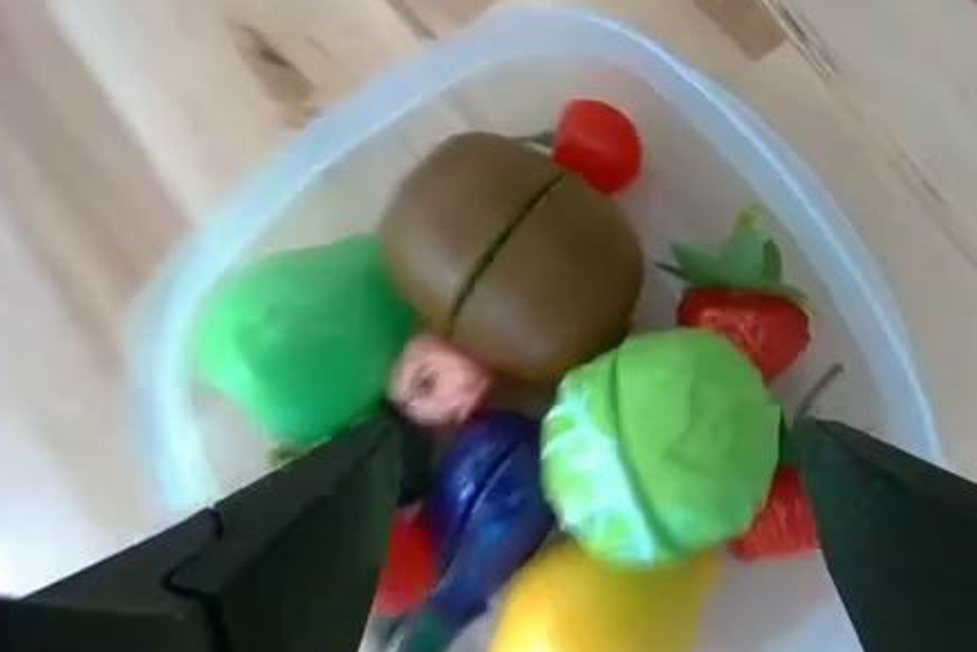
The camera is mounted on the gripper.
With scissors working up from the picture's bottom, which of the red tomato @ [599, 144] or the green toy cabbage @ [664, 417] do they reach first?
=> The green toy cabbage.
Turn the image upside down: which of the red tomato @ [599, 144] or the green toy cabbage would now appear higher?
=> The green toy cabbage.
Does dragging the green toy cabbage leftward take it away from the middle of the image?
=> No.
